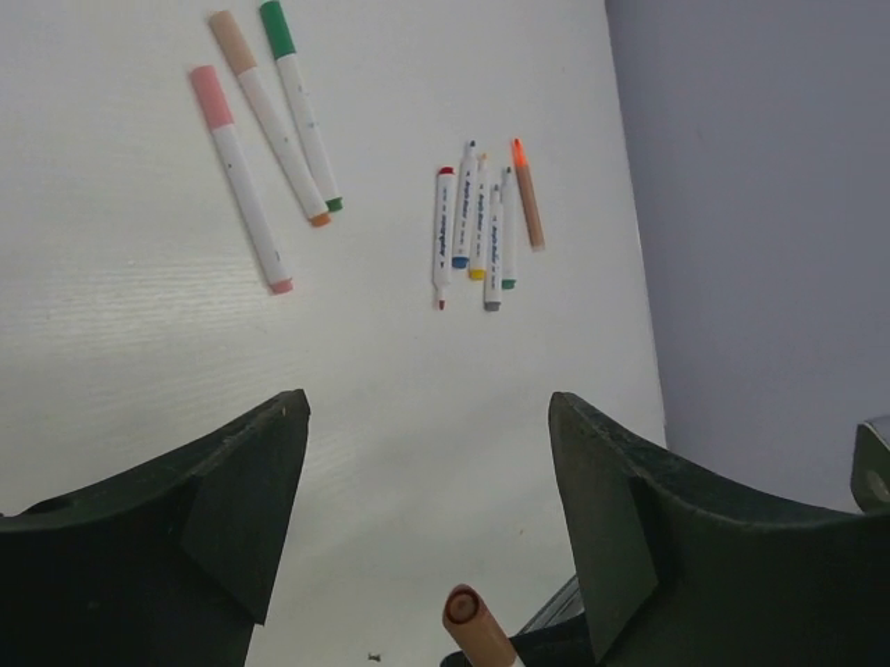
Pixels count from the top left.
L/R of the brown-ended pen near [467, 619] w.r.t. gripper = right
